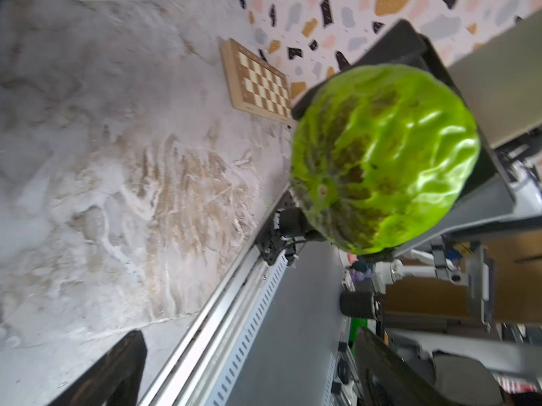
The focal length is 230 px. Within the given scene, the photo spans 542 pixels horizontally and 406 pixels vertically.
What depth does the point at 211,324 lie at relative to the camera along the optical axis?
13.18 inches

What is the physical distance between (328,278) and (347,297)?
0.345ft

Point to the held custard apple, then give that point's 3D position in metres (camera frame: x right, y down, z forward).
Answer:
(383, 158), at (0.036, -0.013, 0.078)

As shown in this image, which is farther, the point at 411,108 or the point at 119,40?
the point at 119,40

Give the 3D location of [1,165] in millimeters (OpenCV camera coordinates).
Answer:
(-233, -31, 178)

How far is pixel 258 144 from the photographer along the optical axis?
0.538 metres

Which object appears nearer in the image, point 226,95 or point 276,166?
point 226,95

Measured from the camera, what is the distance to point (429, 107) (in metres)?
0.078

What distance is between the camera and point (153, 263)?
0.275m

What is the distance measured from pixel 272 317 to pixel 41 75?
48.3cm

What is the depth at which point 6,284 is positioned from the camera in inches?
6.57

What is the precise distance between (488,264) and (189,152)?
748mm

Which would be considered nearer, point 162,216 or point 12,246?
point 12,246

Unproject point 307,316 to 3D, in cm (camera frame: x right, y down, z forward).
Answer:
(9.1, 27.9, 59.6)

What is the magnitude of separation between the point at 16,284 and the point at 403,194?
0.927 feet

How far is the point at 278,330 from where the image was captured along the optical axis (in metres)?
0.476

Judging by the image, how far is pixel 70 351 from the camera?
0.193 meters

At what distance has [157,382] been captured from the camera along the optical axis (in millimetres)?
254
